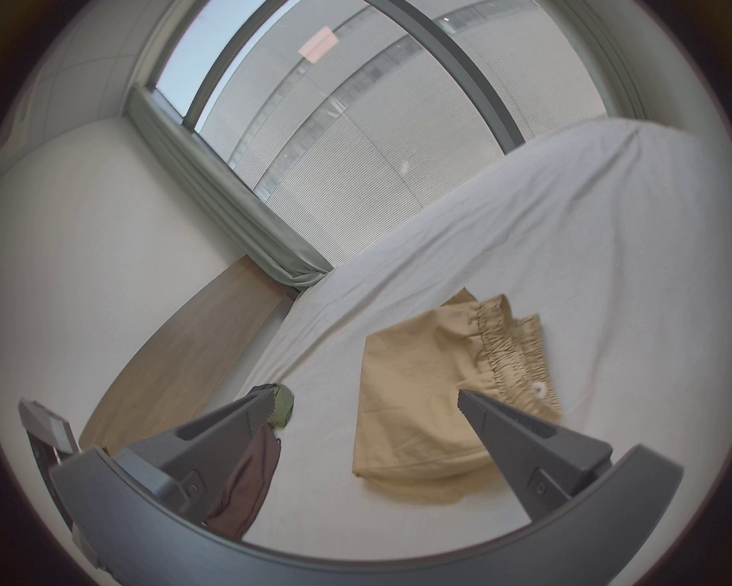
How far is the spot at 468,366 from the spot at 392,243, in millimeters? 694 mm
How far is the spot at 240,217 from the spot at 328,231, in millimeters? 577 mm
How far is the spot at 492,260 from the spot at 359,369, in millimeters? 330 mm
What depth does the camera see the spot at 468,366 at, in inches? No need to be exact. 7 in
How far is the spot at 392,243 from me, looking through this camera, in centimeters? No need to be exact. 82 cm
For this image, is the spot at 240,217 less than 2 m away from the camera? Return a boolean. True
